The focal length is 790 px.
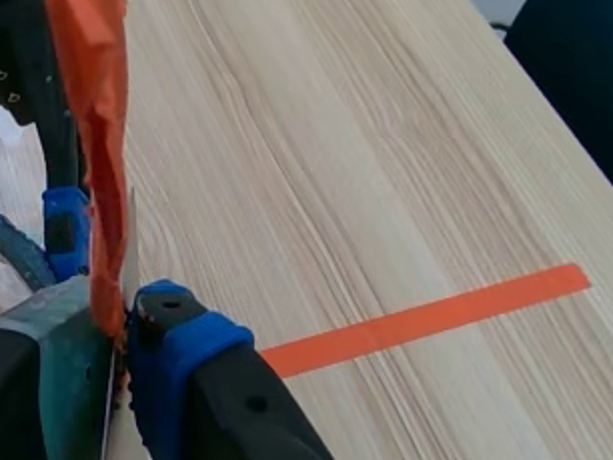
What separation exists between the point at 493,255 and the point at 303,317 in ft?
0.446

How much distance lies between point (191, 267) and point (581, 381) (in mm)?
240

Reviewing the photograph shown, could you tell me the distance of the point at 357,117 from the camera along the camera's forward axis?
567 mm

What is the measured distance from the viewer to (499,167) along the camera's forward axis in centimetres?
56.4

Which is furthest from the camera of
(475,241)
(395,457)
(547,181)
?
(547,181)

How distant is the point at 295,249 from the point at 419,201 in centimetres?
9.6

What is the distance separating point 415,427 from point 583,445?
9.7 cm

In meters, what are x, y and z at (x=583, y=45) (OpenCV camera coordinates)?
(0.241, -0.161, 0.740)

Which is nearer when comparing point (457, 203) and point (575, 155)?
point (457, 203)

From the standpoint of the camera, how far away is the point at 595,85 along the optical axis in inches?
29.35

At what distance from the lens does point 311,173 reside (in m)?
0.532

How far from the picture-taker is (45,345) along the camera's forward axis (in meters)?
0.099

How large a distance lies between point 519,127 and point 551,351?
0.588 ft

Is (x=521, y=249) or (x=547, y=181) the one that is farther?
(x=547, y=181)

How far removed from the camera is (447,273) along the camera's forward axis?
0.505 m

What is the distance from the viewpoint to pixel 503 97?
0.605 m

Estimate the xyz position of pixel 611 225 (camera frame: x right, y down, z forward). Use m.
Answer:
(0.201, -0.002, 0.553)

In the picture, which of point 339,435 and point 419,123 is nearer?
point 339,435

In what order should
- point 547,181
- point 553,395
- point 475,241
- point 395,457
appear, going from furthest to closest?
point 547,181 → point 475,241 → point 553,395 → point 395,457

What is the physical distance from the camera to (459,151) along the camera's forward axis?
567mm

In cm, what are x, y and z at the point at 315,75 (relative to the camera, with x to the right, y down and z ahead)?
(0.5, -11.1, 58.4)

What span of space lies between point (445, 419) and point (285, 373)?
0.306ft

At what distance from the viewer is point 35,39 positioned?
0.871 feet
